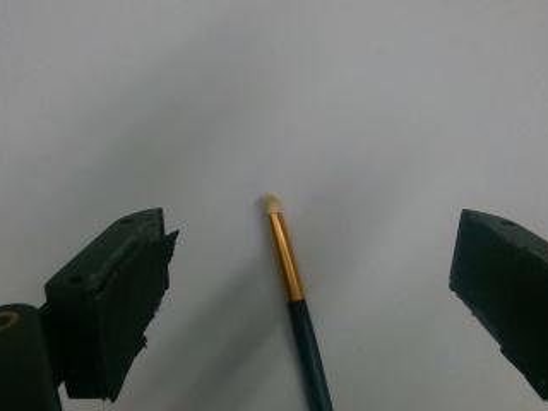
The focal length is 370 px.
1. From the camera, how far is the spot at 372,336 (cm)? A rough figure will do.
15 cm
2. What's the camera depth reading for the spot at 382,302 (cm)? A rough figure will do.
15 cm
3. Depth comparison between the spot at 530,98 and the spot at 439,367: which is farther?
The spot at 530,98
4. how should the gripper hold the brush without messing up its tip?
grip it gently by the dark handle
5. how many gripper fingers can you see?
there are two gripper fingers in view.
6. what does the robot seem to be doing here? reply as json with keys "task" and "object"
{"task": "reaching to pick up", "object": "thin brush"}
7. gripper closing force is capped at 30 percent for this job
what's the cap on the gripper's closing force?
30 percent
